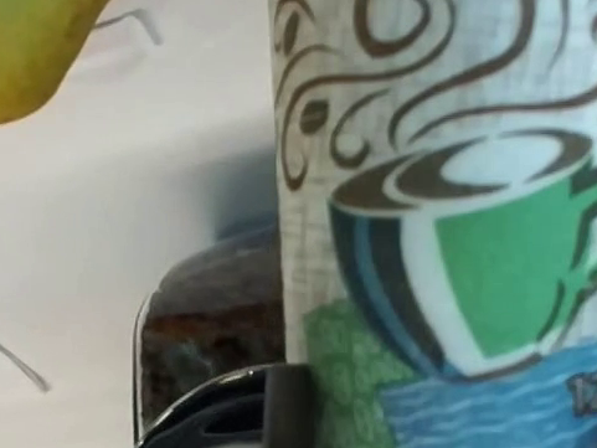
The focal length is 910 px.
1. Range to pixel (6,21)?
254 millimetres
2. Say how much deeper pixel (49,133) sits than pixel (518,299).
221 millimetres
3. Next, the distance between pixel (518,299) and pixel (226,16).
197 millimetres
